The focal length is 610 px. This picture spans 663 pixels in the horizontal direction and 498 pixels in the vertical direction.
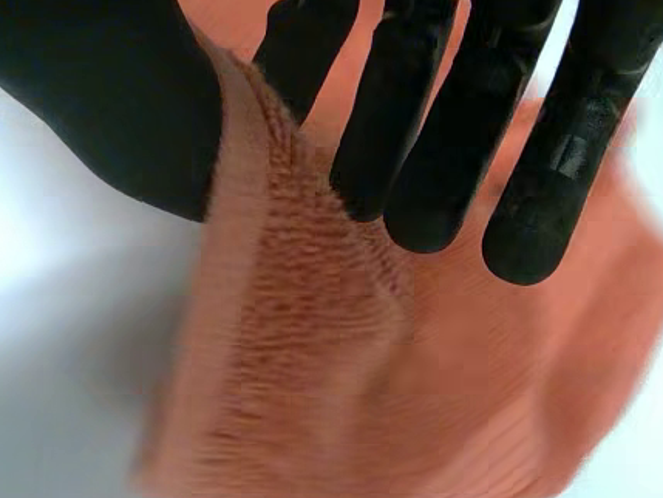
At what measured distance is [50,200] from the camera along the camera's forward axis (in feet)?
0.703

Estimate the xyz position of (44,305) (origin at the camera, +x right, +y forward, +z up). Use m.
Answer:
(-0.095, 0.201, -0.019)

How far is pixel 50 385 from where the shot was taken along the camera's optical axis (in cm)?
19.3

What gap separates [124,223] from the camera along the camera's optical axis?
22.3 centimetres

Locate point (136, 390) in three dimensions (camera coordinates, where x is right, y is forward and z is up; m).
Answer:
(-0.066, 0.204, -0.048)

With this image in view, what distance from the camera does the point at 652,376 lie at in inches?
14.16

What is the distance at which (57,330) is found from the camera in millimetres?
200

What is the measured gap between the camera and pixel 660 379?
14.35 inches

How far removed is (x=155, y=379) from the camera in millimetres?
208

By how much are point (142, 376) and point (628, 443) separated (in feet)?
0.871

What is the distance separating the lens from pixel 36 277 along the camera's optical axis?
0.203 metres

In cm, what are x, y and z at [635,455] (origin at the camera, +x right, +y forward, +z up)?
(16.6, 32.7, -11.3)

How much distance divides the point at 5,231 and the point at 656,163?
0.451 metres

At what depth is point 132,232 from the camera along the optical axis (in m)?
0.223
